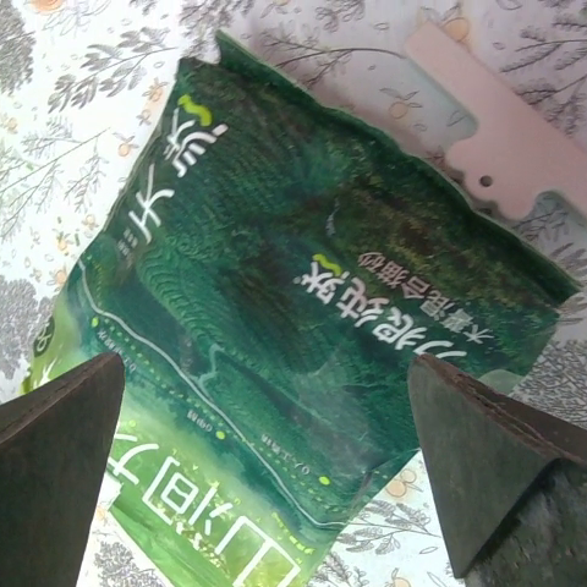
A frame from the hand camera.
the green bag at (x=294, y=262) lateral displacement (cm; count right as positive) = +1.2
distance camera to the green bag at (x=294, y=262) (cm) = 22.4
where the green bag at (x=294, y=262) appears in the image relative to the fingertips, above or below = above
